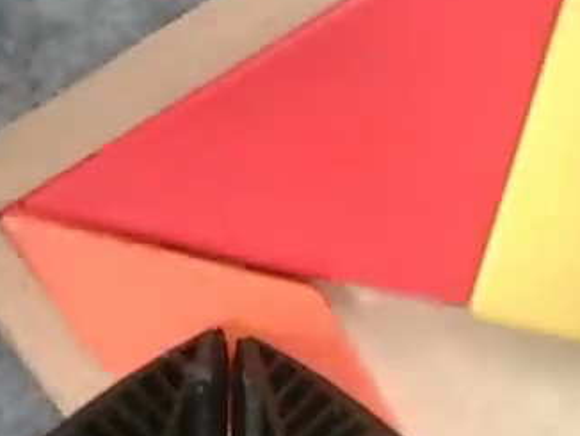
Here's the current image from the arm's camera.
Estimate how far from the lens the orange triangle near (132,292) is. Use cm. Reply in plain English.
Relative to the camera, the orange triangle near (132,292) sits at a depth of 12.0 centimeters.

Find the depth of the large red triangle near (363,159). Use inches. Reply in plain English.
Looking through the camera, the large red triangle near (363,159) is about 4.7 inches away.

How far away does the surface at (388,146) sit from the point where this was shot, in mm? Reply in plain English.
The surface at (388,146) lies at roughly 118 millimeters from the camera.

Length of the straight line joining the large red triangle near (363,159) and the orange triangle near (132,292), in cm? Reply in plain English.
The 3D distance between the large red triangle near (363,159) and the orange triangle near (132,292) comes to 4.0 centimeters.

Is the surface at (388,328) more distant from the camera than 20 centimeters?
No

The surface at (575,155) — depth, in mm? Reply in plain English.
The distance from the camera to the surface at (575,155) is 119 millimeters.

